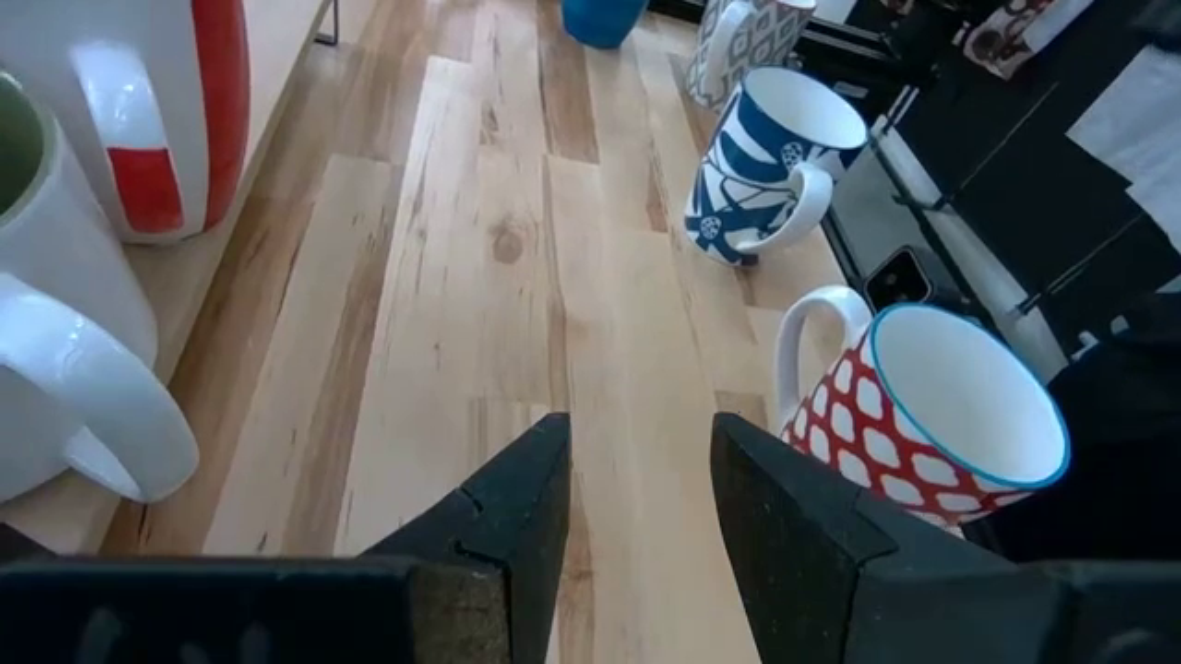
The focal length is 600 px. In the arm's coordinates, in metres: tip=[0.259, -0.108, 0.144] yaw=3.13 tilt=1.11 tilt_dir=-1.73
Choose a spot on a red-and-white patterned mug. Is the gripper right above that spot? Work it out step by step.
Red-and-white patterned mug: pixel (923, 399)
Going straight down, the gripper lands at: (504, 659)
Offset right in the image ≈ 0.163 m
Offset up in the image ≈ 0.097 m
Image right, in the arm's axes = (cos(yaw), sin(yaw)) = (cos(3.13), sin(3.13)) = (-1.000, 0.012)
Image up, in the arm's axes = (-sin(yaw), cos(yaw)) = (-0.012, -1.000)
Move = offset right · image right + offset up · image up = 0.163 · (-1.000, 0.012) + 0.097 · (-0.012, -1.000) = (-0.164, -0.095) m
Target = tip + move = (0.259, -0.108) + (-0.164, -0.095) = (0.095, -0.203) m
Distance to move = √((-0.164)² + (-0.095)²) = 0.190 m
Lined up (within 0.02 m)? 0.190 ≥ 0.02, so no
